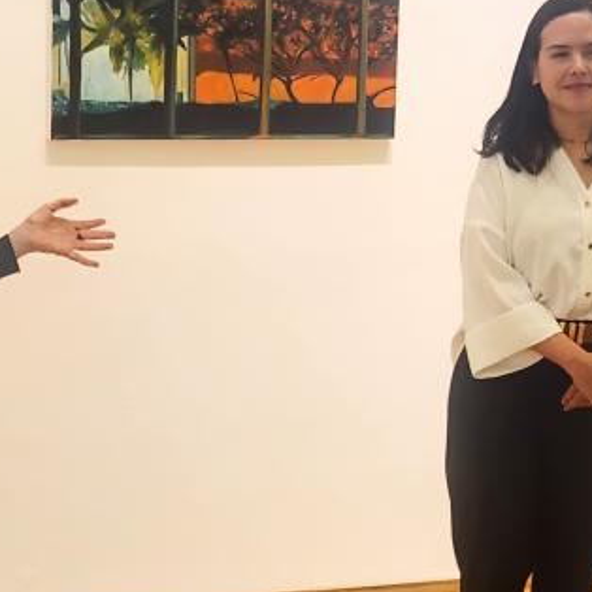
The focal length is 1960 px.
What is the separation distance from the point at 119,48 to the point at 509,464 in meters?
1.94

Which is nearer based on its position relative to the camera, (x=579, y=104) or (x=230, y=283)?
(x=579, y=104)

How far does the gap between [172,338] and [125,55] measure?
32.5 inches

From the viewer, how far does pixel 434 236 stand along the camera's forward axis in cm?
603

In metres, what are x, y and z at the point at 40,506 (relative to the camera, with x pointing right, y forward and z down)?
(-0.73, 5.59, 0.60)

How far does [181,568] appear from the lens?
227 inches

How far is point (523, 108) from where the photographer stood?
169 inches

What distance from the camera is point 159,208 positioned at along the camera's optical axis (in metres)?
5.64

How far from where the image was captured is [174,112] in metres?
5.61

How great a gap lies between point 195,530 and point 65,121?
1.27 meters

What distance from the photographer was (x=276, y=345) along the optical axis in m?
5.84

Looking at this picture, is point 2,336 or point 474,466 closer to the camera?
point 474,466

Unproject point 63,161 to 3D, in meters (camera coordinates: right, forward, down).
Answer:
(-0.66, 5.51, -0.38)

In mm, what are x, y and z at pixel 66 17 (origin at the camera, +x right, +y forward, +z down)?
(-636, 5449, -772)

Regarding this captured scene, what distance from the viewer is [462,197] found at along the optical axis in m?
6.06

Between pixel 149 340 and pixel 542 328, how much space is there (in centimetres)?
183

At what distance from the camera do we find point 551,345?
161 inches

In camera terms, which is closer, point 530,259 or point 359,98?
point 530,259

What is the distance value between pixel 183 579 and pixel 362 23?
172 centimetres

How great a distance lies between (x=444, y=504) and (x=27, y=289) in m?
1.51

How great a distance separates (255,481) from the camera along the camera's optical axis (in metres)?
5.85
